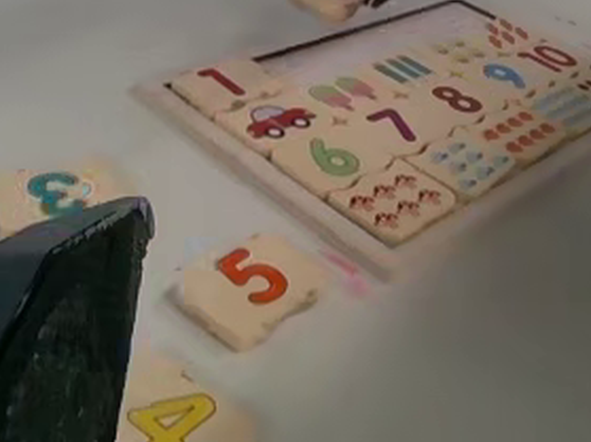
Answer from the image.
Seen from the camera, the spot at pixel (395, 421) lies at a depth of 8.0 inches.
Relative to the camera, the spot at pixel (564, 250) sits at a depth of 10.4 inches.
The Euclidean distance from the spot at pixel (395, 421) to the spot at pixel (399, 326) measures 1.3 inches.
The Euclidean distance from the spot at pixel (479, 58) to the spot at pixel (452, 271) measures 5.6 inches.
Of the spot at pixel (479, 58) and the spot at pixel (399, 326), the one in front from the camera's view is the spot at pixel (399, 326).
